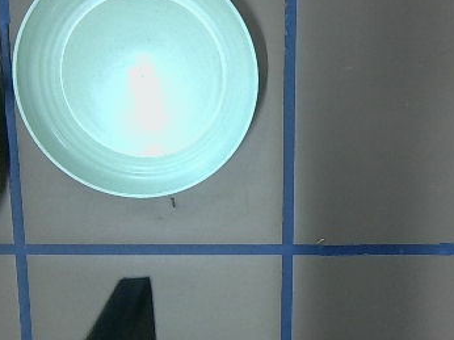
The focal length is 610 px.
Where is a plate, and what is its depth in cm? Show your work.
Position in the image: (138, 71)
Endpoints: (13, 74), (257, 74)
Apparent size = 257 - 13 = 244 px
True size ~ 19.4 cm
Distance = focal length * true size / apparent size = 610 * 19.4 / 244 = 48.5 cm
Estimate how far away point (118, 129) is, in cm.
51.7
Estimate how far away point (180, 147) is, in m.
0.520
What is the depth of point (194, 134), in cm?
51.8
